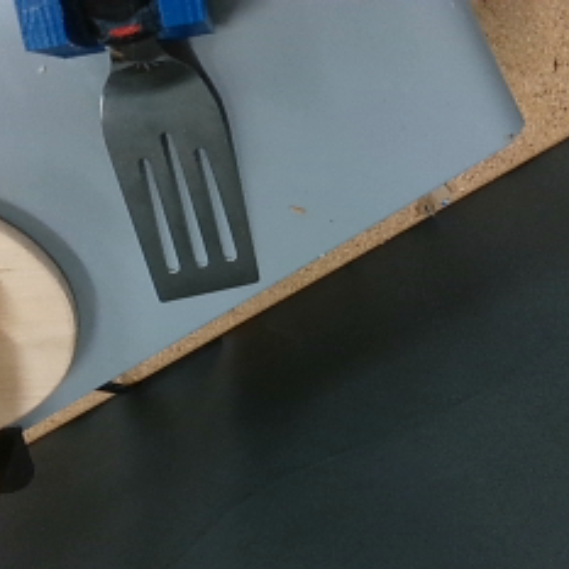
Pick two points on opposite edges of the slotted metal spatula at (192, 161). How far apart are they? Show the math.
Actual span: about 4.2 cm
Endpoints: (120, 180), (232, 152)
Apparent span = sqrt((232 - 120)^2 + (180 - 152)^2) = 115 px
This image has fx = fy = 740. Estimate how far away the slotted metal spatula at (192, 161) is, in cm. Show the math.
Depth = focal length * actual span / apparent span = 740 * 4.2 / 115 = 27.0 cm
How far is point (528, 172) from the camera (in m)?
0.557
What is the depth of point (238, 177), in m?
0.280
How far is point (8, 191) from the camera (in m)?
0.274
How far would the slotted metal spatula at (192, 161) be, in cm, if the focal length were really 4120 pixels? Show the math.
Depth = focal length * actual span / apparent span = 4120 * 4.2 / 115 = 150.5 cm
